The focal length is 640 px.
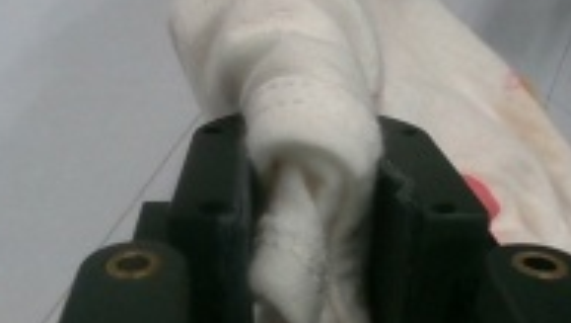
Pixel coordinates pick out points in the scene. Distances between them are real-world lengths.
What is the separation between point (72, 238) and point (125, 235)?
1.3 centimetres

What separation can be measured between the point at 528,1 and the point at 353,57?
167mm

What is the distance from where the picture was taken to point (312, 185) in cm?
9.9

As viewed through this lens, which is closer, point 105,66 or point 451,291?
point 451,291

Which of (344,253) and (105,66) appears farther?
(105,66)

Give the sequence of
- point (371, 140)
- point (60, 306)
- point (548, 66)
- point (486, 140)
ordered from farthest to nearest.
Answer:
point (548, 66) → point (486, 140) → point (60, 306) → point (371, 140)

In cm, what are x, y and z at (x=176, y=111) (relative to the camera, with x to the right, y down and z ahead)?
(-3.0, -1.3, 17.8)

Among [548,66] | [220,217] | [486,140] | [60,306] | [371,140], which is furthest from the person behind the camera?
[548,66]

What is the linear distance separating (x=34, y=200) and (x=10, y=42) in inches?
1.81

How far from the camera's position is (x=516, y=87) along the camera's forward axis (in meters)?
0.185

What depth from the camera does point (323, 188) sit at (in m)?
0.099

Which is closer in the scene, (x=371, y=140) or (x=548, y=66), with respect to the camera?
(x=371, y=140)

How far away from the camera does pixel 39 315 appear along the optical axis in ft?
0.459

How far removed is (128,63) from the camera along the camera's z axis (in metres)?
0.180

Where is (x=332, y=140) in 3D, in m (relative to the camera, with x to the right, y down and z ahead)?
(0.007, -0.003, 0.097)

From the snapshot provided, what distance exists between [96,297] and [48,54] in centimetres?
12.0

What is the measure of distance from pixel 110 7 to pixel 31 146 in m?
0.051

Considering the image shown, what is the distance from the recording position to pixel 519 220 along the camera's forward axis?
16.3 cm

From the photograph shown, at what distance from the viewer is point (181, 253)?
3.20 inches

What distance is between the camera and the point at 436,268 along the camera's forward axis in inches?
3.35

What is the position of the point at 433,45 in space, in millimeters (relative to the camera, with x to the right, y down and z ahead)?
(40, -31, 183)

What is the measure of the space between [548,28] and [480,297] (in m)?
0.196

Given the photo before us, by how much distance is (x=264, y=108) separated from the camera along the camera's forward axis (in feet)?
0.333
